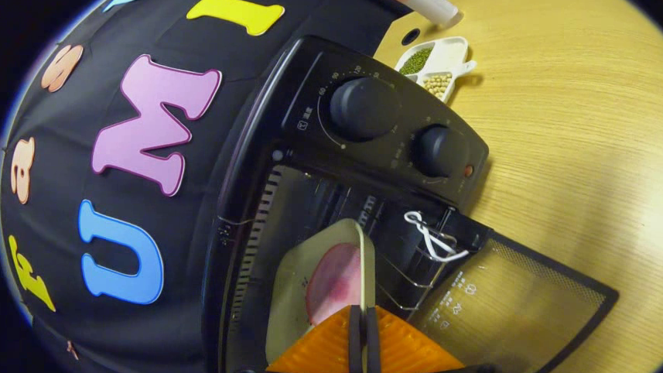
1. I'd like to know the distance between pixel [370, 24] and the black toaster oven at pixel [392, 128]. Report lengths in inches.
32.0 inches
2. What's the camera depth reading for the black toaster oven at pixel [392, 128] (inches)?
5.6 inches
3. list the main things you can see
toaster oven, pale dish, pink item, white divided dish, black cloth, colorful letters, wood table, orange gripper fingers
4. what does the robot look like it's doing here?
it seems to be putting a pale dish with something pink in it into a toaster oven, or taking it out.
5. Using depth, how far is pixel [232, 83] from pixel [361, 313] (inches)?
26.1 inches
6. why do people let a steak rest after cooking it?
so it keeps more of its juices
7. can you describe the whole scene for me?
a black toaster oven with two knobs sits on a light wood table with its door open, and a pale dish holding something pink is at the opening, by the orange gripper fingers. a black cloth with colorful letters is next to the oven. there's also a small white divided dish with green and beige bits in it on the table.
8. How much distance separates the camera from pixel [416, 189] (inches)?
6.4 inches
